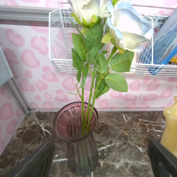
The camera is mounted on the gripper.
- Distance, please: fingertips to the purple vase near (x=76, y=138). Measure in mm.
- The purple vase near (x=76, y=138) is 114 millimeters away.
